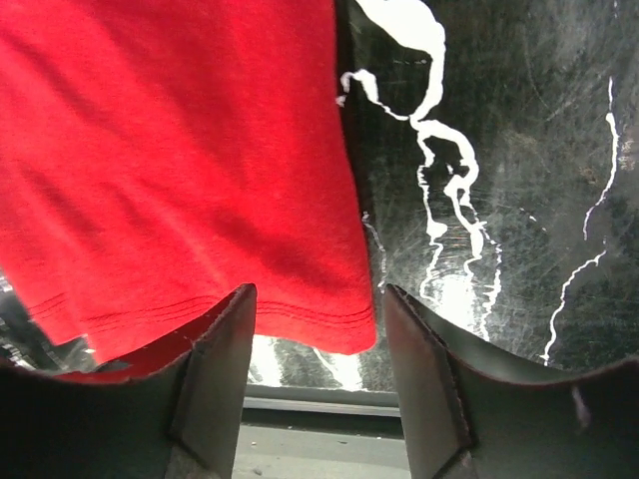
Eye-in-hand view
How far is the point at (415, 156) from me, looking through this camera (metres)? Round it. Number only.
0.13
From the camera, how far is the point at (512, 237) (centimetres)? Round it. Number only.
14
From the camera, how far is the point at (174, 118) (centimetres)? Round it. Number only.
13
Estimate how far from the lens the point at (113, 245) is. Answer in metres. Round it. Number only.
0.16
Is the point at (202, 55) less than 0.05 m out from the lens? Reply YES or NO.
NO
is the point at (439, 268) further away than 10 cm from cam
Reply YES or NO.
YES
